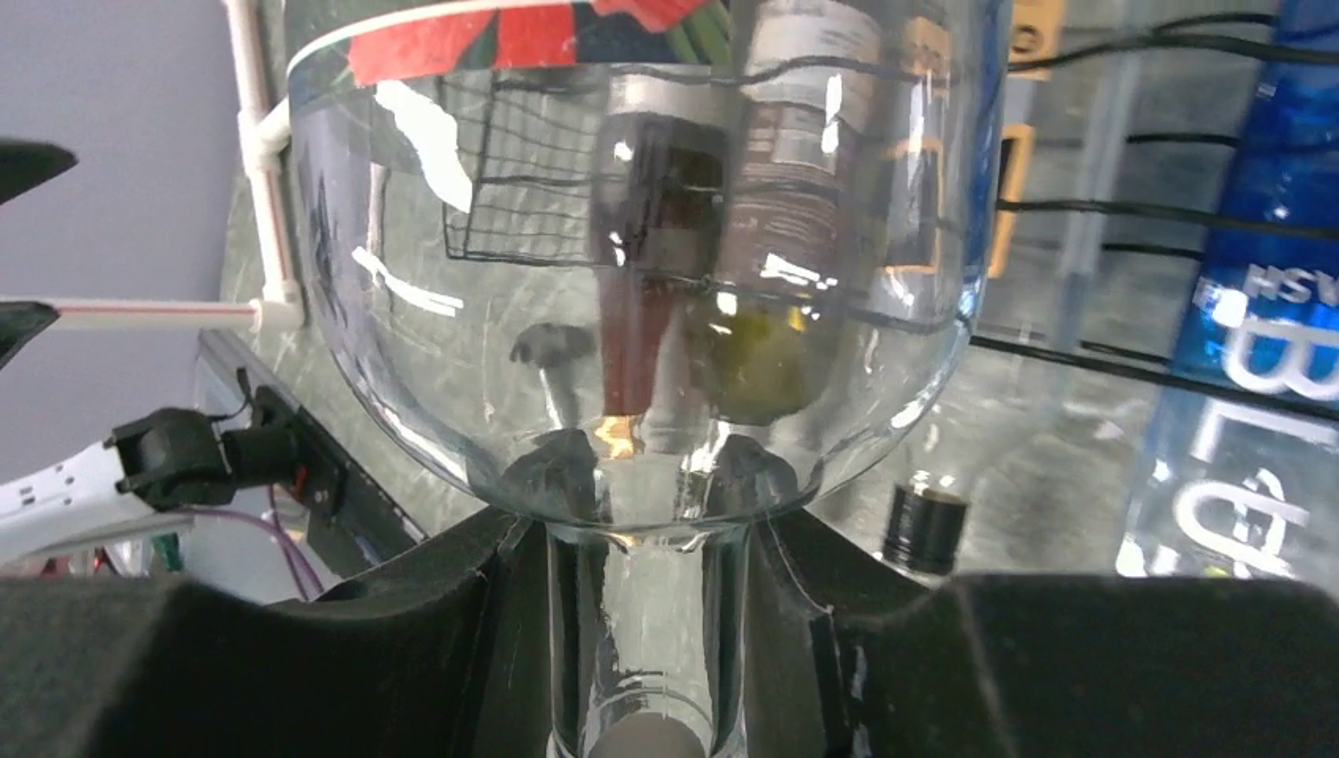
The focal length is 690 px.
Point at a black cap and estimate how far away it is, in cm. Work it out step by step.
Pixel: (927, 517)
Edge pixels: (887, 524), (958, 538)
Apparent size = sqrt((958 - 887)^2 + (538 - 524)^2) = 72 px
Actual size ≈ 2.7 cm
Depth = focal length * actual size / apparent size = 690 * 2.7 / 72 = 25.9 cm
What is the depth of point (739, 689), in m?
0.110
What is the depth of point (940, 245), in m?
0.079
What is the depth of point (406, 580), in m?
0.076
